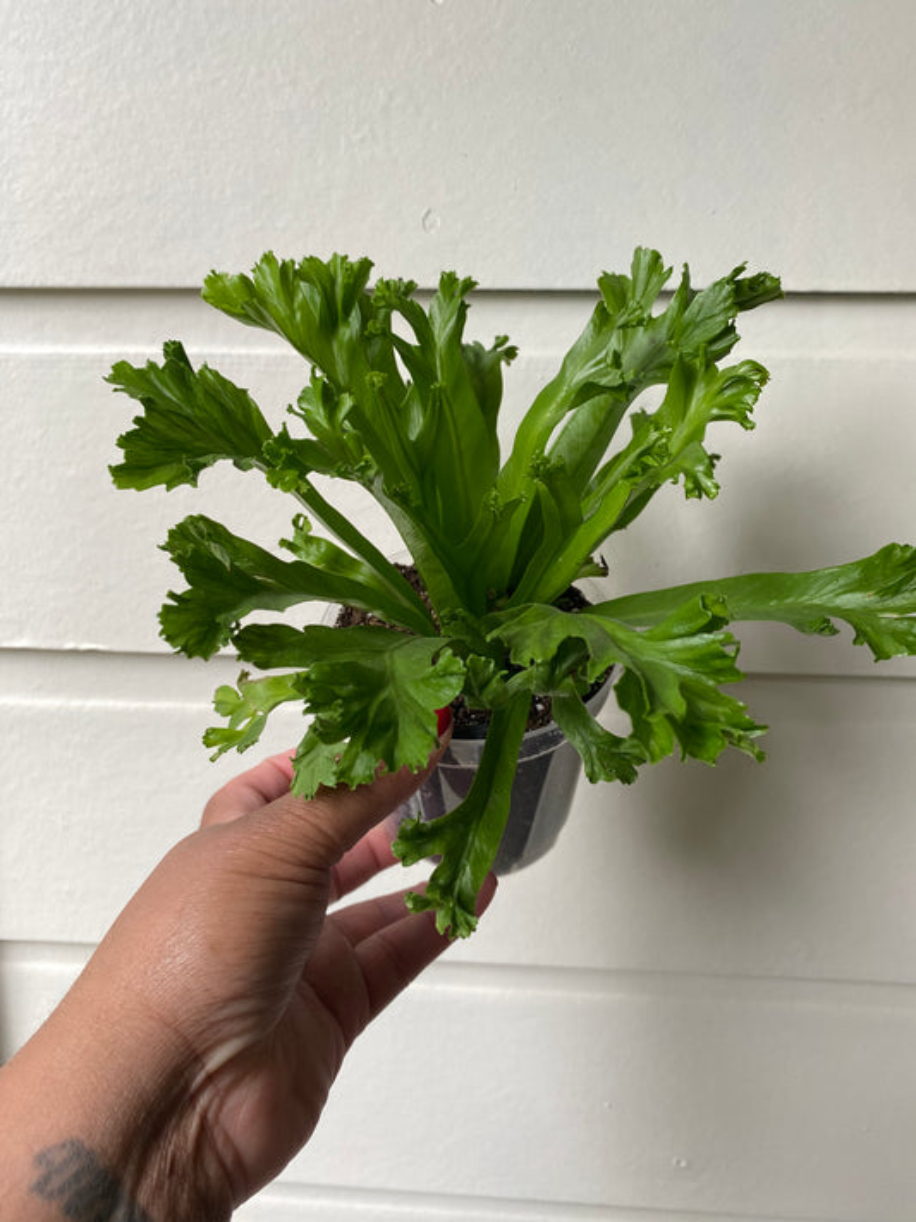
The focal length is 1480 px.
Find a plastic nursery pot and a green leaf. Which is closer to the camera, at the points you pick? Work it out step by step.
Plastic nursery pot: at (528, 789), depth ≈ 58.9 cm
Green leaf: at (647, 671), depth ≈ 48.2 cm
Comparison: 48.2 < 58.9
Closer: green leaf
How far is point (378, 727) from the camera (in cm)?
47.4
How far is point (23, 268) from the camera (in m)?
0.651
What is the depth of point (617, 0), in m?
0.601
